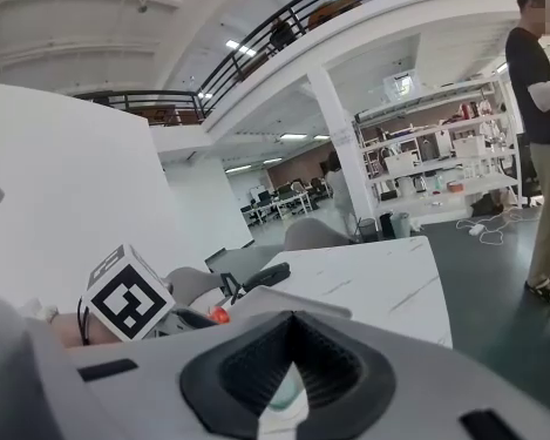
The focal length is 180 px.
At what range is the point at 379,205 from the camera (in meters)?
2.27

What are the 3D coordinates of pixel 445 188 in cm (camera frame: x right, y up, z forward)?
(224.7, 45.4, 173.8)

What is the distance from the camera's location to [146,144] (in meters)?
1.25

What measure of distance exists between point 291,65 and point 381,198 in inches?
94.06

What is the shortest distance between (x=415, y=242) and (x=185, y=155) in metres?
4.37

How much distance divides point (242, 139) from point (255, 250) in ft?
8.82

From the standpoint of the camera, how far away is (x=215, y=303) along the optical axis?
1.41 m

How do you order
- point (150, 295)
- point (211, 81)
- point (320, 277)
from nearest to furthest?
point (150, 295)
point (320, 277)
point (211, 81)

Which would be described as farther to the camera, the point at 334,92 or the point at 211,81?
the point at 211,81

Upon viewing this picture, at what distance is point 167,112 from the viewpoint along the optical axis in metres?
3.15

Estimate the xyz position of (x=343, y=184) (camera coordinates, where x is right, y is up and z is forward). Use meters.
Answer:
(0.965, 0.512, 2.392)

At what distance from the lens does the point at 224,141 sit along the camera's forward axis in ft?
11.94

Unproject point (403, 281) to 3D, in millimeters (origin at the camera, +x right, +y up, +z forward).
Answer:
(343, -163, 385)

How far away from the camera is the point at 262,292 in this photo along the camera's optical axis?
23.47 inches

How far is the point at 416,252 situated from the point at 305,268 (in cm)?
41.3

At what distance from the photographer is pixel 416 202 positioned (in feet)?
6.09

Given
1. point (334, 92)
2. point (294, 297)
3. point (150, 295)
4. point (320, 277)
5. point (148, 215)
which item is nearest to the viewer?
point (150, 295)

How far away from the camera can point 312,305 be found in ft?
1.43

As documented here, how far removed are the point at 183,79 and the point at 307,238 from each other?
5.82 meters

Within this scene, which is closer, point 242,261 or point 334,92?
point 334,92

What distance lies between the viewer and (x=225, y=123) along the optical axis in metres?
3.06

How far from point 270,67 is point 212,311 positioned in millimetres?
2936

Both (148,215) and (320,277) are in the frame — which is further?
(148,215)
